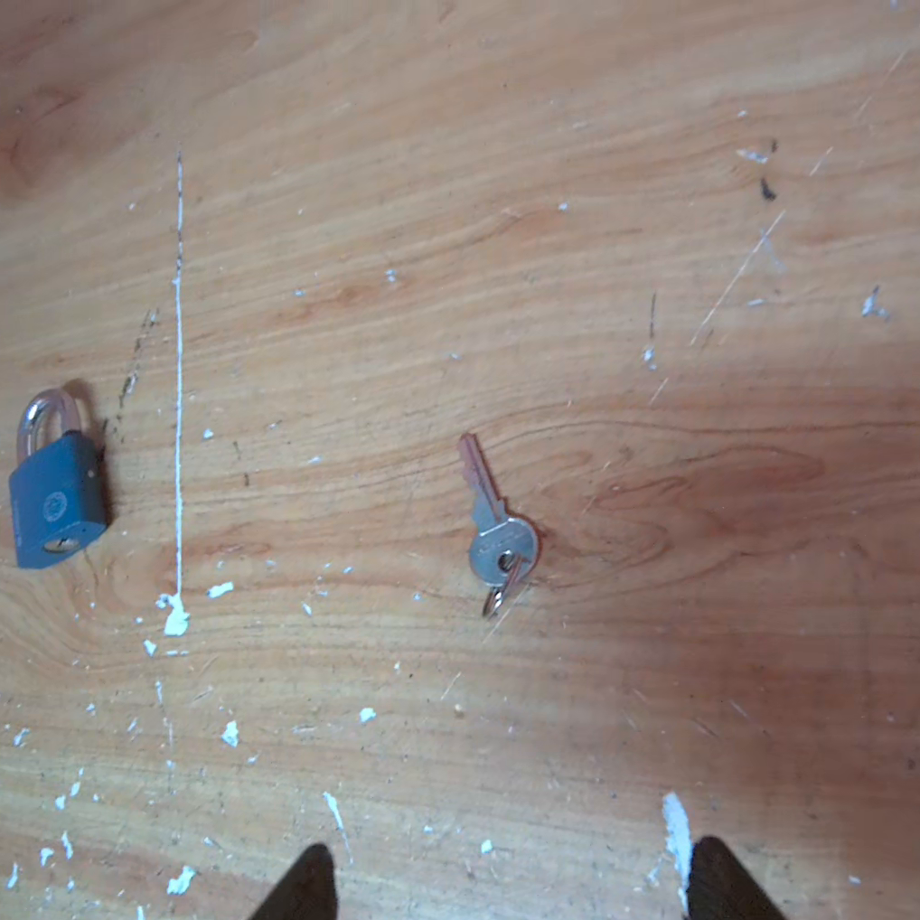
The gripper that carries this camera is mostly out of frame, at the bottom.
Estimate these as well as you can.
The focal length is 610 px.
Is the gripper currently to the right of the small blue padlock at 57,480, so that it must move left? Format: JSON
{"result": true}

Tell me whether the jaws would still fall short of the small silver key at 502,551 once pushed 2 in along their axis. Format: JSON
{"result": true}

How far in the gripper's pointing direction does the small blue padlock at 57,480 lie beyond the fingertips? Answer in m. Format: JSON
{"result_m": 0.143}

